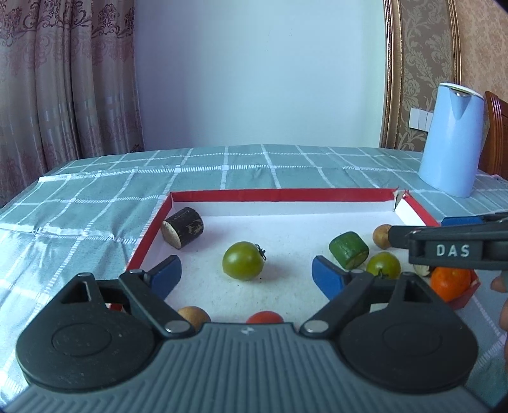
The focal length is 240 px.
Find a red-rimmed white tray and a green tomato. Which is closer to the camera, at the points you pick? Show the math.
Red-rimmed white tray: pixel (279, 194), depth ≈ 29.2 cm
Green tomato: pixel (243, 260), depth ≈ 19.2 cm
Compare the depths: 19.2 < 29.2
Closer to the camera: green tomato
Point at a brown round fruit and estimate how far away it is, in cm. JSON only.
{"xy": [383, 236], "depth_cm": 22.5}
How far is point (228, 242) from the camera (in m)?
0.251
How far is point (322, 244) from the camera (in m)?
0.247
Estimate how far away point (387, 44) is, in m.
0.680
